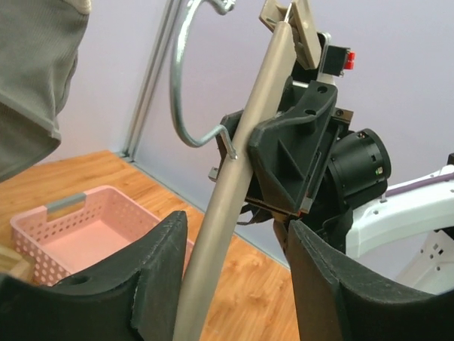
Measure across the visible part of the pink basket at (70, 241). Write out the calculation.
Physical span ≈ 21.0 cm
Opposite edges: (25, 254), (133, 200)
Apparent span = √((133 - 25)² + (254 - 200)²) = 121 px
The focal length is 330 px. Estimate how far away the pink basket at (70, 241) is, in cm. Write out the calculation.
Distance from the camera = focal length × physical span / apparent span = 330 × 21.0 / 121 = 57.3 cm
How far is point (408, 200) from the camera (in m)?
0.363
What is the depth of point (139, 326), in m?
0.069
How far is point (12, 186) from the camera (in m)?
0.658
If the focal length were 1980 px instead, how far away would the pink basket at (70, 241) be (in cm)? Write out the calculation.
Distance from the camera = focal length × physical span / apparent span = 1980 × 21.0 / 121 = 343.6 cm
